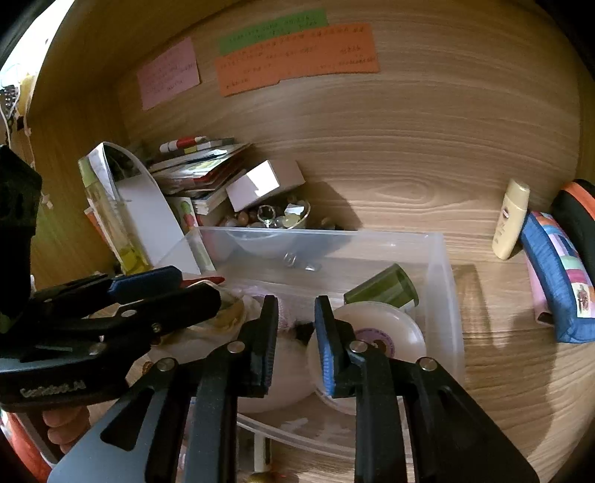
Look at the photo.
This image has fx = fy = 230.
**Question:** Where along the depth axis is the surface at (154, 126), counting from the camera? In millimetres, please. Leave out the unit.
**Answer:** 319

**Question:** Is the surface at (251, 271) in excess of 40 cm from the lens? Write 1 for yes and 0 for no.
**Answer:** 0

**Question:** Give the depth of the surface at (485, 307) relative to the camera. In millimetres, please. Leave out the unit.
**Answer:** 171

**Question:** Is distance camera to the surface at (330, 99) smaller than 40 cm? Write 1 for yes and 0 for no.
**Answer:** 1

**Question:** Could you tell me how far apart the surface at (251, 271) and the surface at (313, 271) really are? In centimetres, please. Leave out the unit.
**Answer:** 7.7

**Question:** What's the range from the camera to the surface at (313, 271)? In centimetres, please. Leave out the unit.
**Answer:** 26.3

